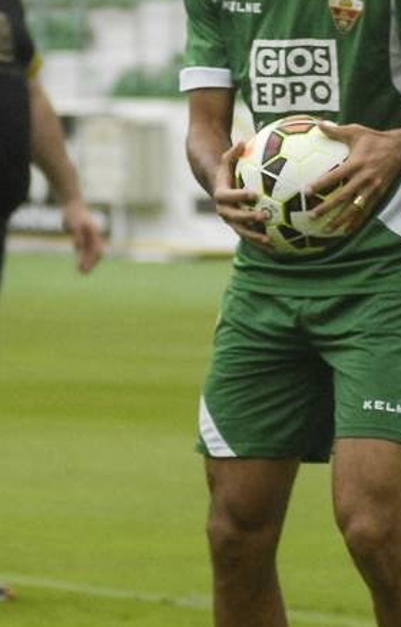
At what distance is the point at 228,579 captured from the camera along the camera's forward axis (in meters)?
9.90

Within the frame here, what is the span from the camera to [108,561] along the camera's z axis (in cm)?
1849

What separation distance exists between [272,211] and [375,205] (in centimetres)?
24

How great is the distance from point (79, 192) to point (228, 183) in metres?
8.09

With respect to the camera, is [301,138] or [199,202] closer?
[301,138]

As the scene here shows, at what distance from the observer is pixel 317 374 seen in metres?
9.98

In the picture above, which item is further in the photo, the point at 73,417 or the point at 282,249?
the point at 73,417

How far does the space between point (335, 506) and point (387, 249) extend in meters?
0.49

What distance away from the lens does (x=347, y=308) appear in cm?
973

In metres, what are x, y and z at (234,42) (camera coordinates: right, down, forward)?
(0.06, -0.51, 10.01)

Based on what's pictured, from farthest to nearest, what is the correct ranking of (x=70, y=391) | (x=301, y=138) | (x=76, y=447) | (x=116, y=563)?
(x=70, y=391) > (x=76, y=447) > (x=116, y=563) > (x=301, y=138)

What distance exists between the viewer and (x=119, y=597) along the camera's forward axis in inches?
667

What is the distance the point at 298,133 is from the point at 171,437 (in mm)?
16117

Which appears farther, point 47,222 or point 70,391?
point 47,222

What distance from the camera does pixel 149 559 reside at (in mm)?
18656

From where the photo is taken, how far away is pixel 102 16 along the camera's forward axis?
6182 centimetres

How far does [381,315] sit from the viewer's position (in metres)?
9.66

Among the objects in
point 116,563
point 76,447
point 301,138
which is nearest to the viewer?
point 301,138

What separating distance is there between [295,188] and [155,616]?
6.88m

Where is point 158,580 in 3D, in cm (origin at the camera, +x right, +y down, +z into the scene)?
(-14, 89, 1772)

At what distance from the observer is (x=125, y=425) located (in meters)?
26.4

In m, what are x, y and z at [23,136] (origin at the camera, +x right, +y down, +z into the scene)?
(-0.56, -0.56, 16.68)

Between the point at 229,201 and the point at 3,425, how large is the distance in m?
16.7
